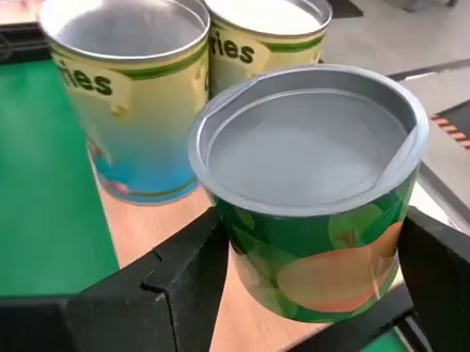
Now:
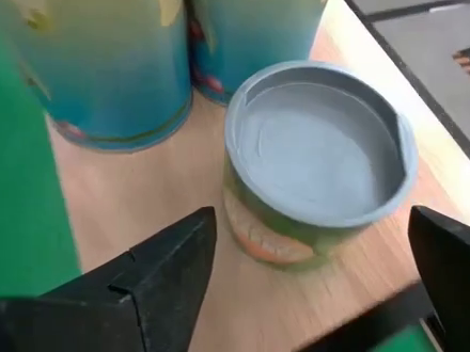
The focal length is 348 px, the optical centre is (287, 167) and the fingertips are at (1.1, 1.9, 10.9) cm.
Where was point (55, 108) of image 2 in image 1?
[113, 170]
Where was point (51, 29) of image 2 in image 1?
[128, 116]
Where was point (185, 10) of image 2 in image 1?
[208, 99]
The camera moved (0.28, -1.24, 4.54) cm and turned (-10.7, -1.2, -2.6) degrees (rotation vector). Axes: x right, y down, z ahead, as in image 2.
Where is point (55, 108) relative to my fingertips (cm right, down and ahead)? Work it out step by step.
Match in image 1: (113, 170)
Lens distortion: small
Without the rotation = (113, 170) rotated by (10.7, 1.2, 2.6) degrees = (121, 97)
Shift in x = 121 - 55 = 66 px
Pixels from centre = 121 - 287 = -166 px
Depth = (focal length × move right - pixels from centre × move ahead) / shift = (348 × 0.28 - (-166) × 4.54) / 66 = (97.44 - (-753.64)) / 66 = 851.08 / 66 = 12.9 cm
Right of the camera = (x - centre x) × depth / focal length = (55 - 287) × 12.9 / 348 = -8.6 cm
Down from the camera = (y - centre y) × depth / focal length = (108 - 167) × 12.9 / 348 = -2.2 cm
From the fingertips = (right, down, depth) - fingertips = (-8.6, -2.2, 12.9) - (1.1, 1.9, 10.9) = (-9.7, -4.1, 2.0) cm
Would the fingertips close on that exact spot? no
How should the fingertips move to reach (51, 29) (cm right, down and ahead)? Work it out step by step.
Match in image 1: (128, 116)
Lens distortion: small
Without the rotation = (128, 116) rotated by (10.7, 1.2, 2.6) degrees = (133, 40)
Shift in x = 133 - 51 = 82 px
Pixels from centre = 133 - 287 = -154 px
Depth = (focal length × move right - pixels from centre × move ahead) / shift = (348 × 0.28 - (-154) × 4.54) / 82 = (97.44 - (-699.16)) / 82 = 796.6 / 82 = 9.7 cm
Right of the camera = (x - centre x) × depth / focal length = (51 - 287) × 9.7 / 348 = -6.6 cm
Down from the camera = (y - centre y) × depth / focal length = (29 - 167) × 9.7 / 348 = -3.8 cm
From the fingertips = (right, down, depth) - fingertips = (-6.6, -3.8, 9.7) - (1.1, 1.9, 10.9) = (-7.7, -5.7, -1.2) cm
Would the fingertips close on that exact spot? no
